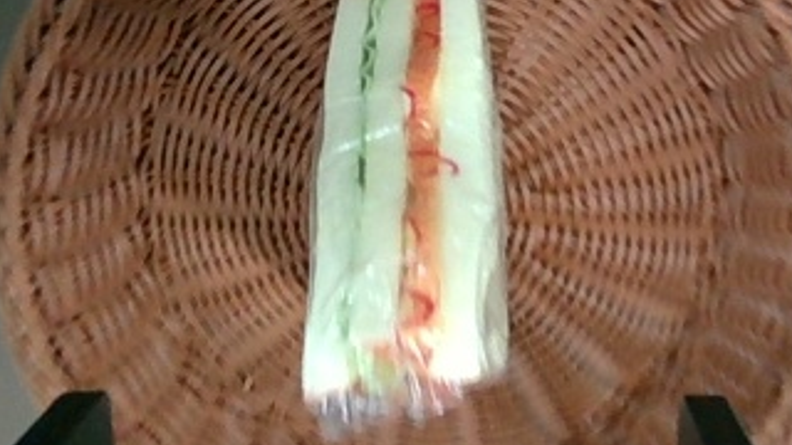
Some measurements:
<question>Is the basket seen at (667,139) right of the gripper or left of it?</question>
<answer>right</answer>
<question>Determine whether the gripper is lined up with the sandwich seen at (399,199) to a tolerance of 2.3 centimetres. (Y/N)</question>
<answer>Y.</answer>
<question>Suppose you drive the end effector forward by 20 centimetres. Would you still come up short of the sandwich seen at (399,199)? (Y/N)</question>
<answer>N.</answer>
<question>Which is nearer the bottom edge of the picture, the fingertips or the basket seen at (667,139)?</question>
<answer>The fingertips.</answer>
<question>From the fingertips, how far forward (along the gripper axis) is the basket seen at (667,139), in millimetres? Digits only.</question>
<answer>191</answer>
